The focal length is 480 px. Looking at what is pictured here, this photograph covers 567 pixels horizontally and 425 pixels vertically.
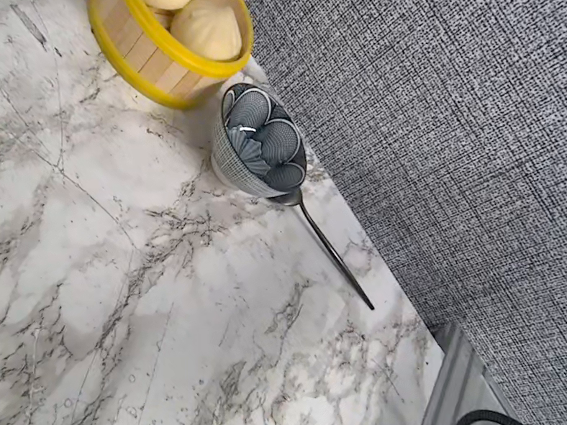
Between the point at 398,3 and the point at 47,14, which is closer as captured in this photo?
the point at 47,14

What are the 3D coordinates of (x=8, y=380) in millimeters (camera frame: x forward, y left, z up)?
(271, 173, -100)

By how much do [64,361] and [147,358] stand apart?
0.070 metres

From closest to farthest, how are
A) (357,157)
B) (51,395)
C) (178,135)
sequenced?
(51,395), (178,135), (357,157)

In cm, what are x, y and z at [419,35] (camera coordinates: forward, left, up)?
(63.5, -14.9, 19.3)

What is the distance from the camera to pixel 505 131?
63.7 cm

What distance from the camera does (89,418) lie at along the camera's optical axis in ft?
0.996

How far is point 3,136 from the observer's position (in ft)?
1.085

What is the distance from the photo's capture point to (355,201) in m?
0.749

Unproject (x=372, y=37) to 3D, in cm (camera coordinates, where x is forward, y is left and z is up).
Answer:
(65.6, -10.1, 20.2)

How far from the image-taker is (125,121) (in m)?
0.432

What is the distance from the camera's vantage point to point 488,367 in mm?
759

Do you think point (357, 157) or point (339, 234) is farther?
point (357, 157)

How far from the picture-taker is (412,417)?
597 millimetres

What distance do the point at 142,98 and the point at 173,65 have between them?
0.044 m

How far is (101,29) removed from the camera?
0.436m

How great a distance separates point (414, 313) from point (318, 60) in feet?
1.119

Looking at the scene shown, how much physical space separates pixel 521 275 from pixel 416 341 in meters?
0.150

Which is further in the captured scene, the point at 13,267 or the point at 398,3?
the point at 398,3

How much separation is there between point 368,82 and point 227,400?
438 mm

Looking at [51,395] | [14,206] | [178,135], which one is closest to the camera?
[51,395]

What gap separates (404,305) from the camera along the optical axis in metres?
0.680

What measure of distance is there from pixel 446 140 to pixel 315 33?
0.687ft
